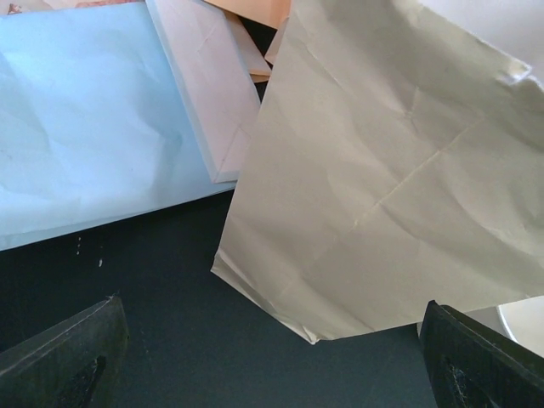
Of the spot at (366, 292) and the spot at (498, 268), which one is farther from the camera? Answer: the spot at (366, 292)
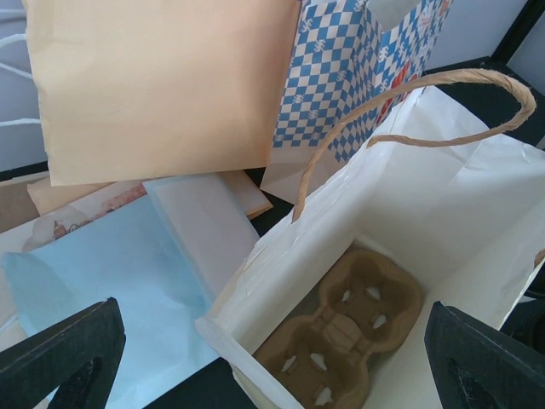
Of the spot at (284, 228) and the spot at (341, 360), which one is farther from the camera? Answer: the spot at (341, 360)
